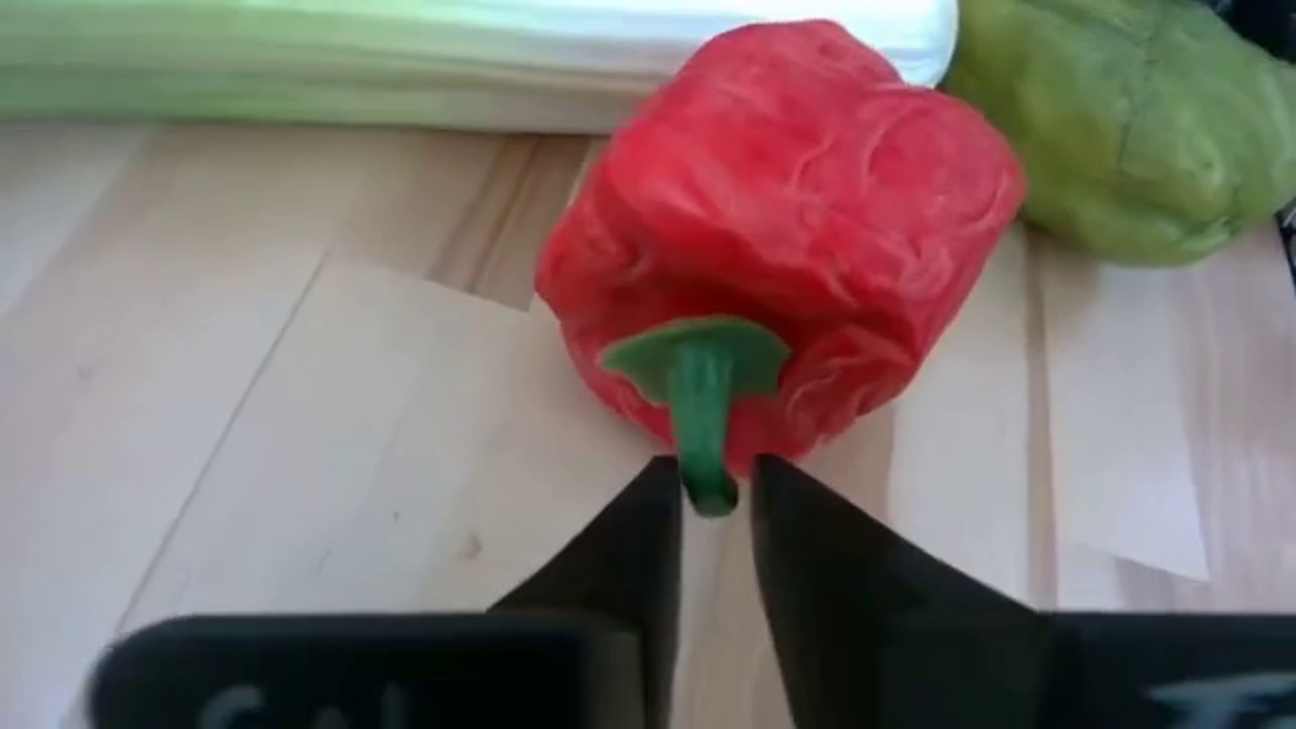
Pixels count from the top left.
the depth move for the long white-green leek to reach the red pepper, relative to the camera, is closer
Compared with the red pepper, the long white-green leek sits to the left in the photo.
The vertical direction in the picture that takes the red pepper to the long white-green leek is up.
